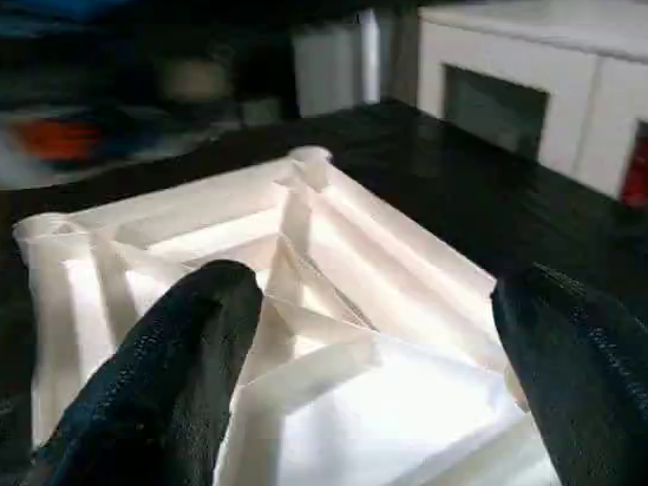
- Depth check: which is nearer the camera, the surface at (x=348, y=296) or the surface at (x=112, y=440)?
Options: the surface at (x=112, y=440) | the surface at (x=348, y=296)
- the surface at (x=112, y=440)
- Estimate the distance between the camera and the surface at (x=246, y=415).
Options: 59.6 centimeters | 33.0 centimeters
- 33.0 centimeters
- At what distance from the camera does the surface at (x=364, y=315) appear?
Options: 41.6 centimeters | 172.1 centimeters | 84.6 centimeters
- 41.6 centimeters
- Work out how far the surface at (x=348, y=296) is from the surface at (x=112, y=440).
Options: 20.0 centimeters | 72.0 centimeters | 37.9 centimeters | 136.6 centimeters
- 37.9 centimeters
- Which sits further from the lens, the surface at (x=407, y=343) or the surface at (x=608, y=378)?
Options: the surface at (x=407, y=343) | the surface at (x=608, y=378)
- the surface at (x=407, y=343)
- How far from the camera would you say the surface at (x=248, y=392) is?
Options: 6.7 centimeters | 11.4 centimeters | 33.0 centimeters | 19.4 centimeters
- 33.0 centimeters
